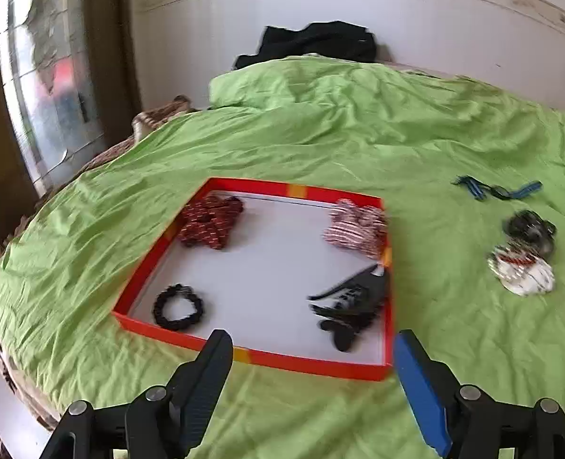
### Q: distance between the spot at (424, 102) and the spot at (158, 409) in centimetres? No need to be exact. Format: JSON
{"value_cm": 70}

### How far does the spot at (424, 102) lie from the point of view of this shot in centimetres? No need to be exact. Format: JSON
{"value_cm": 56}

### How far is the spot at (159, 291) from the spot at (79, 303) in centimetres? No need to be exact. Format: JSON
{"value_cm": 10}

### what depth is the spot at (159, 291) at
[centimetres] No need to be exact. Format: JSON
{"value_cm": 30}

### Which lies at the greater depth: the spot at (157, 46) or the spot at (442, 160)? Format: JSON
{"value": "spot at (157, 46)"}

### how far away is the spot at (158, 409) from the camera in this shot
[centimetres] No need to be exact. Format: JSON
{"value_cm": 6}

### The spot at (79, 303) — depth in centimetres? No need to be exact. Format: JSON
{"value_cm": 27}

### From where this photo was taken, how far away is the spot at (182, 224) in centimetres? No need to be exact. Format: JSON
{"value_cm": 38}

